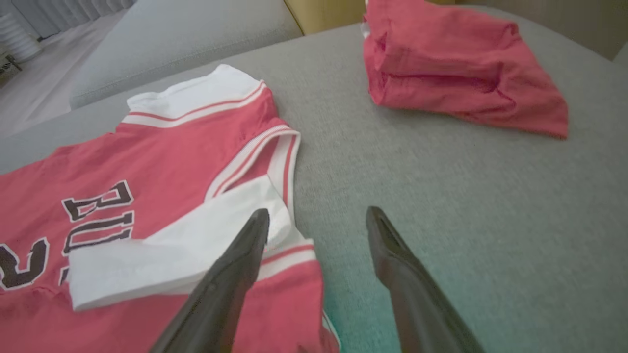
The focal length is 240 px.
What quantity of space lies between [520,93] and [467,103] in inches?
1.30

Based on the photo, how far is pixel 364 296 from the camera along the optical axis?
13.8 cm

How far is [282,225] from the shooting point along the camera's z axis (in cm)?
14.0

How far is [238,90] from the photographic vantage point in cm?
24.8

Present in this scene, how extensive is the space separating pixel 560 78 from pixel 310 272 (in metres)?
0.284

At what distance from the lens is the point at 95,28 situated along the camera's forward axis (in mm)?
2428

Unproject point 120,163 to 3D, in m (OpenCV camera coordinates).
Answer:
(-0.176, -0.029, 0.216)

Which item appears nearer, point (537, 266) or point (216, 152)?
point (537, 266)

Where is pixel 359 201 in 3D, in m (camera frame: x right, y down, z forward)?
(0.031, 0.004, 0.167)

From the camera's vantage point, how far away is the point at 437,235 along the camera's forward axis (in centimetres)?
15.0

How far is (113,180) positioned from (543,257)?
32.1 cm

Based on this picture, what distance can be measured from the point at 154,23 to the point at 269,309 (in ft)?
2.456

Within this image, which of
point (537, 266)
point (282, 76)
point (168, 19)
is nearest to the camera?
point (537, 266)

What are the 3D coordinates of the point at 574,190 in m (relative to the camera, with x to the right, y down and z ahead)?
(0.170, -0.004, 0.151)

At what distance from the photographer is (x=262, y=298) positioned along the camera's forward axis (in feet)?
0.431

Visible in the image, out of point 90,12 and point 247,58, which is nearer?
point 247,58

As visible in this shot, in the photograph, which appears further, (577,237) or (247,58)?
(247,58)

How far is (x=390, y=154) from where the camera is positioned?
0.607 ft

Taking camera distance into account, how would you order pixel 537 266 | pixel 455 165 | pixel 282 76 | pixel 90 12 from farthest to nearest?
pixel 90 12 > pixel 282 76 > pixel 455 165 > pixel 537 266

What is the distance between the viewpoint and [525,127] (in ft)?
0.580

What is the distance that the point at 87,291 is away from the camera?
0.128 meters

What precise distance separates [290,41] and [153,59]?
1.129ft

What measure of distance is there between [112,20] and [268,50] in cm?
344.2
